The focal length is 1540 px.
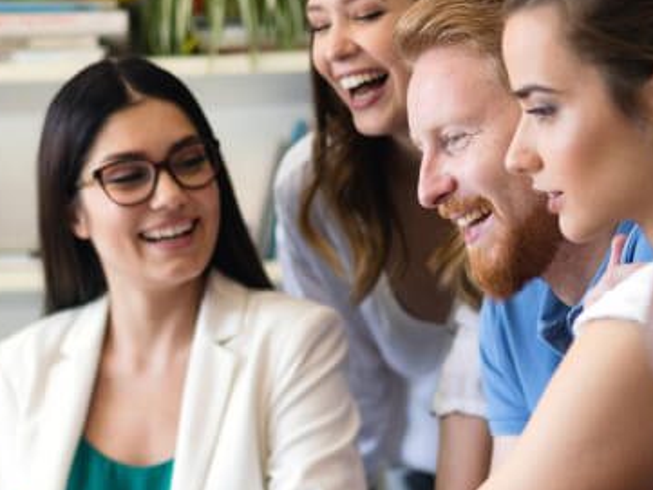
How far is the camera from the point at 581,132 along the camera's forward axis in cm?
124

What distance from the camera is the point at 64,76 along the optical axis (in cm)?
305

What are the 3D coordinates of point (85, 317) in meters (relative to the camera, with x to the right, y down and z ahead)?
(-0.36, 0.11, 2.38)

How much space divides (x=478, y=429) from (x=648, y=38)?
1092 millimetres

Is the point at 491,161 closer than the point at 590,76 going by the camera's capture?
No

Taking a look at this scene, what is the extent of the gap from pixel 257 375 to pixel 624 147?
1051 mm

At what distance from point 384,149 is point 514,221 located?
69 cm

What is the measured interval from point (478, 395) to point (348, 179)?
0.42 metres

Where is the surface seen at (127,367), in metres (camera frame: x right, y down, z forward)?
(-0.30, 0.19, 2.34)

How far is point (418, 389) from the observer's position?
256 cm

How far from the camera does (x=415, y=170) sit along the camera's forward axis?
2.39 m

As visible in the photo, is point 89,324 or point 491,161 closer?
point 491,161

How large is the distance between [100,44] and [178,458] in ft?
4.03

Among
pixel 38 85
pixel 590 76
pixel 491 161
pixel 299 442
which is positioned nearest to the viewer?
pixel 590 76

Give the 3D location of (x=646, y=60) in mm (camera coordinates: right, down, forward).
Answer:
(248, -143, 1186)

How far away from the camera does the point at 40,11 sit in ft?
10.2

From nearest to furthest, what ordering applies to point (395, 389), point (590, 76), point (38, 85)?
point (590, 76) → point (395, 389) → point (38, 85)

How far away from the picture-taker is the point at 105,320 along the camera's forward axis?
2.38 metres

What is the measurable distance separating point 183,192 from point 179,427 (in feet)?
1.11

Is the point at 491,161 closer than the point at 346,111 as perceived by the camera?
Yes

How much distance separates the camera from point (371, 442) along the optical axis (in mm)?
2638

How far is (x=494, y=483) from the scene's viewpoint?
3.70ft

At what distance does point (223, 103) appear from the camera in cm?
335
